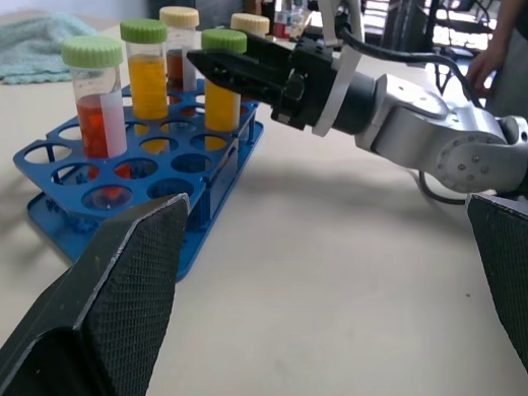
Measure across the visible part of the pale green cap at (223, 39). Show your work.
True size ≈ 3.2 cm
Endpoints: (201, 37), (245, 42)
Size in pixels = √((245 - 201)² + (42 - 37)²) = 44 px
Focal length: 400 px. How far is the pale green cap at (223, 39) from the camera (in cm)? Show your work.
Distance from the camera = focal length × true size / size in pixels = 400 × 3.2 / 44 = 29.1 cm
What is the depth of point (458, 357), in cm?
21.4
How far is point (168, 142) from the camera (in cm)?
30.8
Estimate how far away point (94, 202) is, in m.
0.240
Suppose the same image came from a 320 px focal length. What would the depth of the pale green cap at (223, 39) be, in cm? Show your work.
Distance from the camera = focal length × true size / size in pixels = 320 × 3.2 / 44 = 23.3 cm
